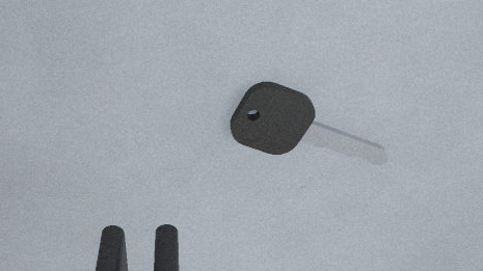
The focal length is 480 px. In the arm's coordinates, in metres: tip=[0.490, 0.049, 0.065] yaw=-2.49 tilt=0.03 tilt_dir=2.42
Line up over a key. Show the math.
Key: at (292, 125)
Going straight down, the gripper lands at: (148, 145)
Offset right in the image ≈ 0.045 m
Offset up in the image ≈ 0.010 m
Image right, in the arm's axes = (cos(yaw), sin(yaw)) = (cos(-2.49), sin(-2.49)) = (-0.795, -0.606)
Image up, in the arm's axes = (-sin(yaw), cos(yaw)) = (0.606, -0.795)
Move = offset right * image right + offset up * image up = 0.045 * (-0.795, -0.606) + 0.010 * (0.606, -0.795) = (-0.030, -0.035) m
Goal = tip + move = (0.490, 0.049) + (-0.030, -0.035) = (0.460, 0.014) m
Length of the move = sqrt((-0.030)^2 + (-0.035)^2) = 0.046 m
Lined up already (within 0.02 m)? 0.046 >= 0.02, so no
